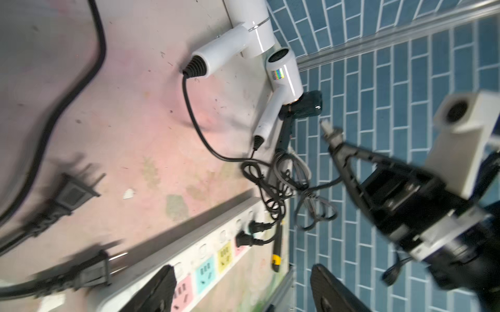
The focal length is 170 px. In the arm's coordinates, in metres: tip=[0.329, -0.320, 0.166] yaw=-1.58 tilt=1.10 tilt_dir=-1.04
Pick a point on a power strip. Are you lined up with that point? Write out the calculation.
Power strip: pixel (204, 254)
Spot straight below the gripper: (113, 224)
Offset right in the image ≈ 0.092 m
Offset up in the image ≈ -0.056 m
Image right, in the arm's axes = (cos(yaw), sin(yaw)) = (cos(-1.58), sin(-1.58)) = (-0.009, -1.000)
Image up, in the arm's axes = (-sin(yaw), cos(yaw)) = (1.000, -0.009)
Move = offset right * image right + offset up * image up = 0.092 * (-0.009, -1.000) + (-0.056) * (1.000, -0.009) = (-0.057, -0.091) m
Target = tip + move = (0.329, -0.320) + (-0.057, -0.091) = (0.272, -0.411) m
Length of the move = sqrt((-0.057)^2 + (-0.091)^2) = 0.107 m
Lined up (within 0.02 m)? 0.107 >= 0.02, so no
